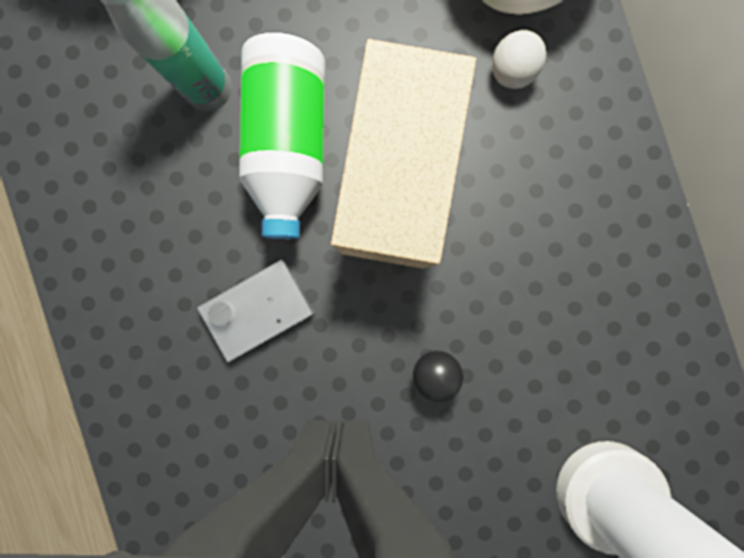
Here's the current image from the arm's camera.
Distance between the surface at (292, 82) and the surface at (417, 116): 102 millimetres
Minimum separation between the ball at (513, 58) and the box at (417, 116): 44 millimetres
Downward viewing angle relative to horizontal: 89°
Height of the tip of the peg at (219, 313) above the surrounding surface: 10 millimetres
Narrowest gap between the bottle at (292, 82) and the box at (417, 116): 24 millimetres
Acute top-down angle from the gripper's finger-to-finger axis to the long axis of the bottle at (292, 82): 90°
